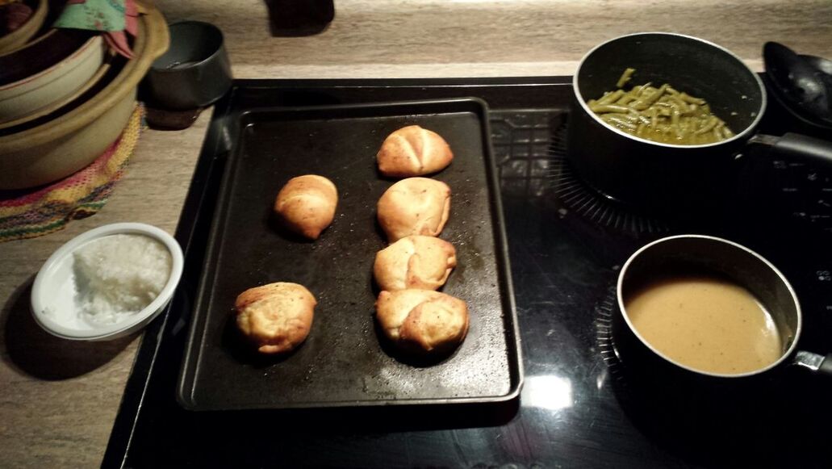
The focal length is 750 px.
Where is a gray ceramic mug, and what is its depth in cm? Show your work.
Pixel: (190, 68)
Opposite edges: (164, 108), (216, 27)
Size in pixels = sqrt((216 - 164)^2 + (108 - 27)^2) = 96 px
Real size ≈ 10.1 cm
Depth = focal length * real size / size in pixels = 750 * 10.1 / 96 = 78.9 cm
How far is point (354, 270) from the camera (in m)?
0.67
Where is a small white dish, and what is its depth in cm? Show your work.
Pixel: (63, 287)
Opposite edges: (31, 312), (181, 253)
Size in pixels = sqrt((181 - 31)^2 + (312 - 253)^2) = 161 px
Real size ≈ 13.3 cm
Depth = focal length * real size / size in pixels = 750 * 13.3 / 161 = 62.0 cm
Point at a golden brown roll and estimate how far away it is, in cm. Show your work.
Pixel: (423, 320)
Opposite edges: (375, 310), (467, 328)
Size in pixels = sqrt((467 - 375)^2 + (328 - 310)^2) = 94 px
Real size ≈ 7.4 cm
Depth = focal length * real size / size in pixels = 750 * 7.4 / 94 = 59.0 cm
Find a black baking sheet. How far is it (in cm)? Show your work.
Pixel: (349, 265)
Opposite edges: (185, 405), (489, 145)
Size in pixels = sqrt((489 - 185)^2 + (405 - 145)^2) = 400 px
Real size ≈ 35.3 cm
Depth = focal length * real size / size in pixels = 750 * 35.3 / 400 = 66.2 cm
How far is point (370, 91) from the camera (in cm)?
81.4
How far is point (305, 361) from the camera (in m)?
0.61
